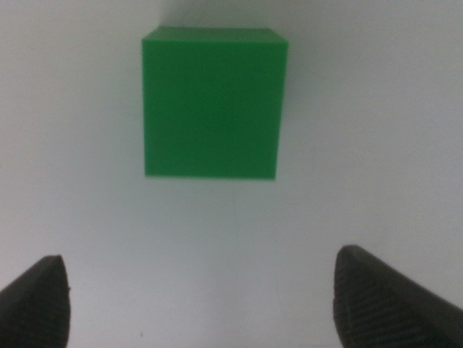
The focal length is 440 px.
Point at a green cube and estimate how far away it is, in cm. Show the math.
Location: (213, 104)
Opposite edges: (143, 100), (282, 105)
Apparent size = √((282 − 143)² + (105 − 100)²) = 139 px
True size ≈ 4.7 cm
Depth = focal length × true size / apparent size = 440 × 4.7 / 139 = 14.9 cm
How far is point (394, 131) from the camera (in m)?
0.204
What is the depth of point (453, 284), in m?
0.233
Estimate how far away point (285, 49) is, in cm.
14.4
